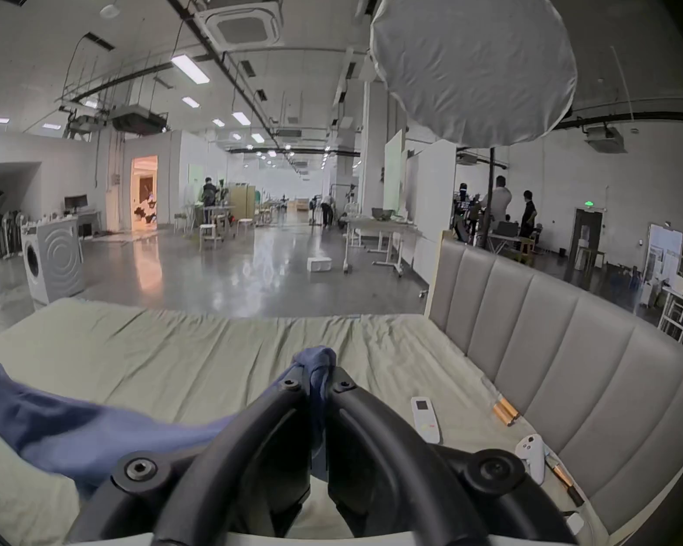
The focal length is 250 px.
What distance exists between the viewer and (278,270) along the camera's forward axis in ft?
10.896

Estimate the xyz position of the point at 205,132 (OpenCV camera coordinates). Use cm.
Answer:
(-433.2, -457.5, 631.1)

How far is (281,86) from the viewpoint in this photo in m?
5.748

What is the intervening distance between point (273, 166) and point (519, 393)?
7.497m

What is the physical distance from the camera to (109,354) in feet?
1.771

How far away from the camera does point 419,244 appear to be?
3.301 metres

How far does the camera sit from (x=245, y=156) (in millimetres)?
6509

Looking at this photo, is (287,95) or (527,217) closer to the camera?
(527,217)

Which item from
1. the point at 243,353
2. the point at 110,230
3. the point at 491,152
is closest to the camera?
the point at 243,353

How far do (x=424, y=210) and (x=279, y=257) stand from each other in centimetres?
235.5

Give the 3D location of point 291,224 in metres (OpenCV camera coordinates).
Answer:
(-1.410, -1.370, 6.774)

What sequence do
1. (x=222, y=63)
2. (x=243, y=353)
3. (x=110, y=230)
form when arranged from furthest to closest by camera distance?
1. (x=110, y=230)
2. (x=222, y=63)
3. (x=243, y=353)

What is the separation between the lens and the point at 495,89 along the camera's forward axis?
0.651m

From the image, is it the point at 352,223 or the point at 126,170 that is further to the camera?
the point at 126,170

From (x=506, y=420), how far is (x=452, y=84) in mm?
1145

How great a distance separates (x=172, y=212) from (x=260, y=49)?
5.106 metres

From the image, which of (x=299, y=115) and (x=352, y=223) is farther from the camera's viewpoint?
(x=299, y=115)

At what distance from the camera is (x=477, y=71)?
2.074ft

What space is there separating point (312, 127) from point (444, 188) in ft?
19.792

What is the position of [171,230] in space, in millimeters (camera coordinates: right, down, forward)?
(-4589, -1123, 5590)

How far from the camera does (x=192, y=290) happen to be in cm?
237.4

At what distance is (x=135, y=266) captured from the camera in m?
2.926

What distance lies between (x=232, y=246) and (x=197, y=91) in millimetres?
5072
